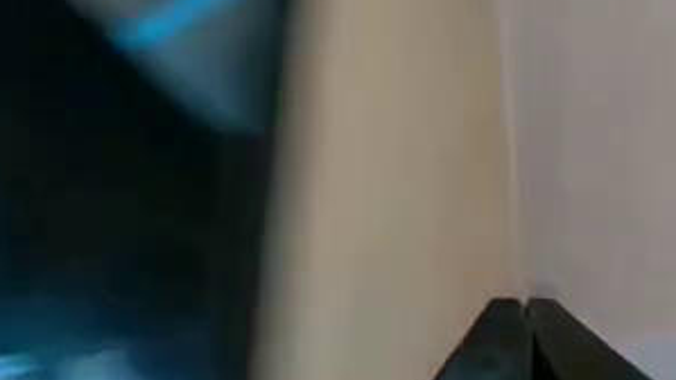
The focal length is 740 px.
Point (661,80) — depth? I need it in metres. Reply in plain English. Point (661,80) appears at a camera distance of 0.179 metres.
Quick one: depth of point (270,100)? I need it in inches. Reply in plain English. Point (270,100) sits 8.8 inches from the camera.
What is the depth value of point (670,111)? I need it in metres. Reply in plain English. The z-distance from the camera to point (670,111) is 0.177 metres.
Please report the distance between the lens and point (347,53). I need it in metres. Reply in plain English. The z-distance from the camera to point (347,53) is 0.216 metres.
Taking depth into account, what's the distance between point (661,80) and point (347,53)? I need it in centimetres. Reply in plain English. A straight line from point (661,80) to point (347,53) would be 8.9 centimetres long.
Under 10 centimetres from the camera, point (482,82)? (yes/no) No
